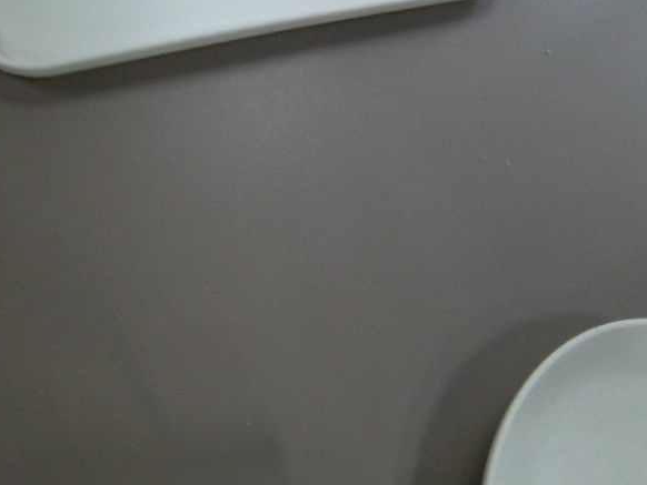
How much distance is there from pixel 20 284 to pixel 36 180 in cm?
4.7

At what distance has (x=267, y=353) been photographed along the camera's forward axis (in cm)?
23.0

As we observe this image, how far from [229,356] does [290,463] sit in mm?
52

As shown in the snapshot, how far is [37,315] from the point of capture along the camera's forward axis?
0.700ft

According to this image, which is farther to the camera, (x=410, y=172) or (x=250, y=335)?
(x=410, y=172)

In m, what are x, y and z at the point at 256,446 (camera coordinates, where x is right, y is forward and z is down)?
(-0.028, 0.217, 0.086)

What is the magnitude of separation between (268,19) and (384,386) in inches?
7.84

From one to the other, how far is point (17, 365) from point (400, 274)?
171mm

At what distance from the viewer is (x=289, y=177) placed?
25.8 centimetres

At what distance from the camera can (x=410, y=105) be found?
28.6cm

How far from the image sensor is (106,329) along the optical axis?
0.218 m

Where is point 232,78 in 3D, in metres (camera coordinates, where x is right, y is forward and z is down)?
(-0.046, 0.266, -0.084)

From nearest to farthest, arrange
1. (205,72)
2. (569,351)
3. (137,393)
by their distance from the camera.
(137,393), (569,351), (205,72)

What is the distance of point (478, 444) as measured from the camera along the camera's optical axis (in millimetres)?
238

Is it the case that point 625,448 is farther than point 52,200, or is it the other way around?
point 625,448

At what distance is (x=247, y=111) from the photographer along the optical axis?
0.862 feet

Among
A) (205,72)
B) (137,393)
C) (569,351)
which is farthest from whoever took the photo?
(205,72)

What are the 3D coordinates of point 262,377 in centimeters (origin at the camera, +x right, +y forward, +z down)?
(-2.7, 22.6, 5.9)

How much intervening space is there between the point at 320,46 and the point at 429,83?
0.213 feet

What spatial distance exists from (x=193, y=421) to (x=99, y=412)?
3.7cm

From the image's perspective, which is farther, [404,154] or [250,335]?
[404,154]

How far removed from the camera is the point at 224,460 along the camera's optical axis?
0.213 metres

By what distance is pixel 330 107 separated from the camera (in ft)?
0.901
